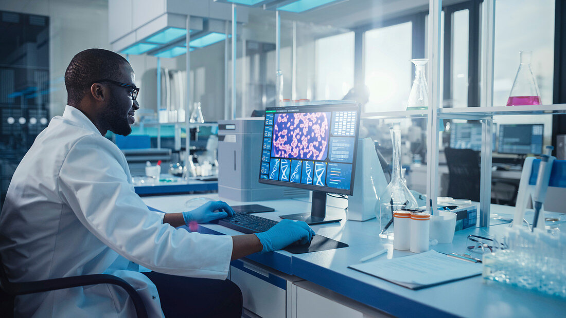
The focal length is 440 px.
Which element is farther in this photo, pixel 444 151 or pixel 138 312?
pixel 444 151

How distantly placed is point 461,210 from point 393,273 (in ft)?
2.10

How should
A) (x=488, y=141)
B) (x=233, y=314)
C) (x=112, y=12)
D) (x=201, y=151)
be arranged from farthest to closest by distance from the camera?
(x=112, y=12)
(x=201, y=151)
(x=488, y=141)
(x=233, y=314)

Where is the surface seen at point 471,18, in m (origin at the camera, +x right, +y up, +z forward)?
(2.19, 1.64, 5.12)

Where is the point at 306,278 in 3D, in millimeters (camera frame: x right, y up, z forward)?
(61, -304, 1121)

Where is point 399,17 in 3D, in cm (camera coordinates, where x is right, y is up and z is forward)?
(153, 186, 577)

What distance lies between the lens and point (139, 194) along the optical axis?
9.34ft

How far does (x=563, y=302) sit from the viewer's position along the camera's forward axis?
85cm

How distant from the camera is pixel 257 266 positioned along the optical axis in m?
1.34

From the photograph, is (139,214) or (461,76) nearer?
(139,214)

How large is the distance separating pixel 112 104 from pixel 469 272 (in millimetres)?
1111

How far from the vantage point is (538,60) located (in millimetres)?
4656

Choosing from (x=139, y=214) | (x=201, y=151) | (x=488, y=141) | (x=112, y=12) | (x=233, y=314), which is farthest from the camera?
(x=112, y=12)

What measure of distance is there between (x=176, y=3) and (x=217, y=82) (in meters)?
3.39

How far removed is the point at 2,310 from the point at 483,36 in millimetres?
1767

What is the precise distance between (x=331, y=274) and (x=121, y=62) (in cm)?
91

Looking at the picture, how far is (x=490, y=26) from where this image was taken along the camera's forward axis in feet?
5.35

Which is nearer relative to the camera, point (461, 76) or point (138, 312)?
point (138, 312)

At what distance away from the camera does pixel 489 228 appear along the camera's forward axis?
157 cm

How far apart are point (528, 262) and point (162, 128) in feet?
17.8

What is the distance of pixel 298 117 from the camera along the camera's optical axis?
1713mm

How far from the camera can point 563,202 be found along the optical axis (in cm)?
335

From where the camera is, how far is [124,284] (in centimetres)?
109
